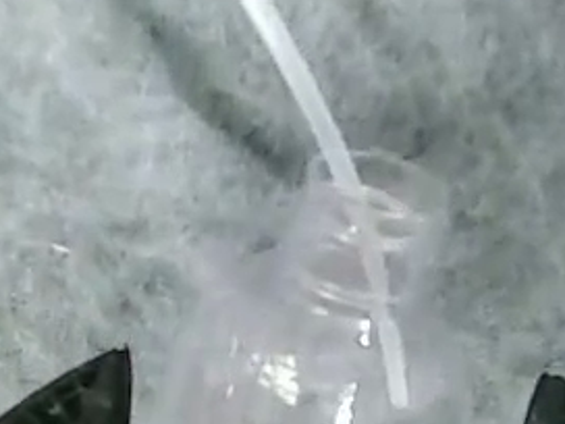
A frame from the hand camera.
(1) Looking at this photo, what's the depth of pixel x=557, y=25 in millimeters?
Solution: 128 mm
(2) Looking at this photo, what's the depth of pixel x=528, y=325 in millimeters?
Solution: 148 mm
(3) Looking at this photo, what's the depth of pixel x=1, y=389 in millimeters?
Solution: 149 mm
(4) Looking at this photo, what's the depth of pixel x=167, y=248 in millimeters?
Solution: 139 mm
